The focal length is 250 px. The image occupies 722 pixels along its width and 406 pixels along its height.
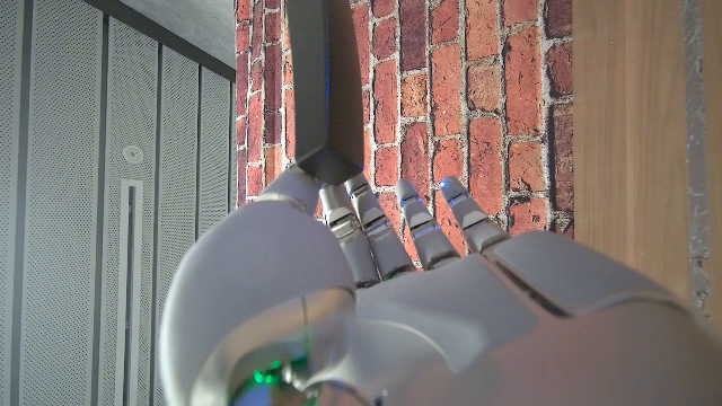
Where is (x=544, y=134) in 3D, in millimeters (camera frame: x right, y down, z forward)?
(349, -127, 464)

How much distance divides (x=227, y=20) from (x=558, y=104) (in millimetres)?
1363

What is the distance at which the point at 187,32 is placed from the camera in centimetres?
124.4

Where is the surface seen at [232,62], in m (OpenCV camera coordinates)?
(-0.721, -0.795, 1.477)

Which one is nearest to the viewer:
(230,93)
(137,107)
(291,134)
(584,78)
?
(584,78)

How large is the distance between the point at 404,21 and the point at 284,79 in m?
0.355

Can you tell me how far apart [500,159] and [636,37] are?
23.3 cm

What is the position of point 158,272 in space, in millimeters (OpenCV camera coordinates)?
(-932, 274, 1187)

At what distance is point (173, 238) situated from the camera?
124.1 cm

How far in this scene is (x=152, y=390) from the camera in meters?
1.157

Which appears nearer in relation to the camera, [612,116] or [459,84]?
[612,116]

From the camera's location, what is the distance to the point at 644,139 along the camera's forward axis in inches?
10.24

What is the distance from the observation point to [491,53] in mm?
501

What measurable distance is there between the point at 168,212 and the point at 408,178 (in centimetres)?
123.2

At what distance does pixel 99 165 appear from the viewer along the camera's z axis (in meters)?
1.019

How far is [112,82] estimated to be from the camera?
3.461ft

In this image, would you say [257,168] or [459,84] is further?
[257,168]

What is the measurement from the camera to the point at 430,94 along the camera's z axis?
54.8 centimetres

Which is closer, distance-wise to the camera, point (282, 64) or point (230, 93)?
point (282, 64)

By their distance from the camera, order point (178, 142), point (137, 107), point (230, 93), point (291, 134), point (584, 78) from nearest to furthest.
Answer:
point (584, 78), point (291, 134), point (137, 107), point (178, 142), point (230, 93)

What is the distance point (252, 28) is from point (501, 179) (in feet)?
2.663

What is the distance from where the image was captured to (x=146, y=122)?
1151mm

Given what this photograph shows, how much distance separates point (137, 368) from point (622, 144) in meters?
1.678
